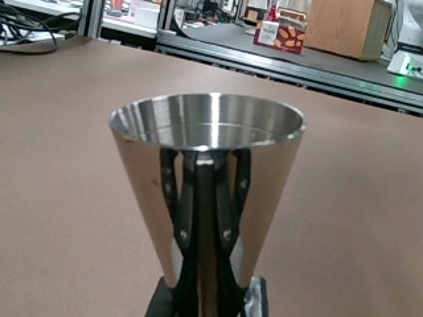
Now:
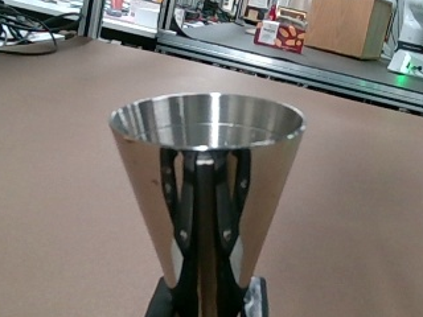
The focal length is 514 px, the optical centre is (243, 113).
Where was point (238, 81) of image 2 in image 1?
[238, 81]
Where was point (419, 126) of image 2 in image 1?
[418, 127]
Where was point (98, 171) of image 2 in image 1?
[98, 170]
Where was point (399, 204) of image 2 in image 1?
[398, 204]
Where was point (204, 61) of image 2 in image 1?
[203, 61]
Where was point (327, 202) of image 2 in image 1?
[326, 202]
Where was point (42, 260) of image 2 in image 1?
[43, 258]
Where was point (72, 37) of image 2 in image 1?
[71, 37]
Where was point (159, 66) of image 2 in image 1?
[159, 66]
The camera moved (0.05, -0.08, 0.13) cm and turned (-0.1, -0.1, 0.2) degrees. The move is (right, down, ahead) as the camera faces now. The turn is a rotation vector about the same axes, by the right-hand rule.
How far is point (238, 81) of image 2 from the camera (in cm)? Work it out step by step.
In image 1: (238, 81)
Lens distortion: small
Without the rotation = (238, 81) rotated by (0.1, 0.1, -0.2) degrees = (239, 80)
Shift in x = 239 - 238 = 1 px, too small to triangulate
Depth by eye ≈ 110.7 cm
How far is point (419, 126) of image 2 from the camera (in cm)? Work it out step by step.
In image 1: (418, 127)
Lens distortion: small
Without the rotation = (418, 127) rotated by (0.1, 0.1, -0.2) degrees = (419, 125)
Shift in y = 125 - 126 = -1 px, too small to triangulate
Depth by eye ≈ 103.9 cm
